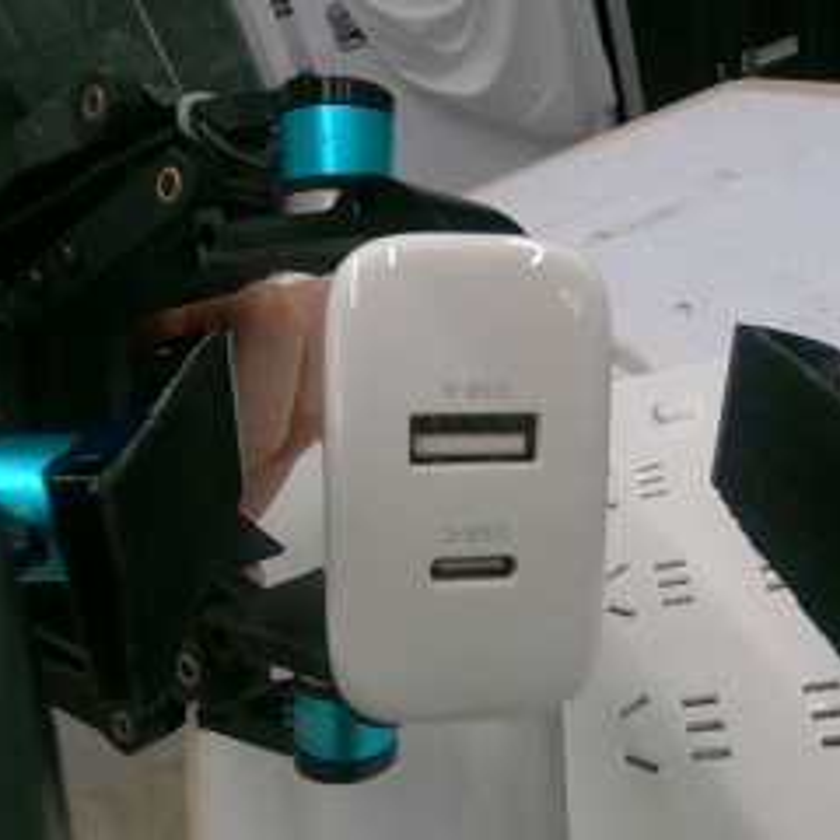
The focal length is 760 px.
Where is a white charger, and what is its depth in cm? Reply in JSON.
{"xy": [467, 313], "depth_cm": 5.8}
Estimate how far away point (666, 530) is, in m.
0.21
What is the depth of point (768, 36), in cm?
146.4
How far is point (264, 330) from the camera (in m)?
0.17
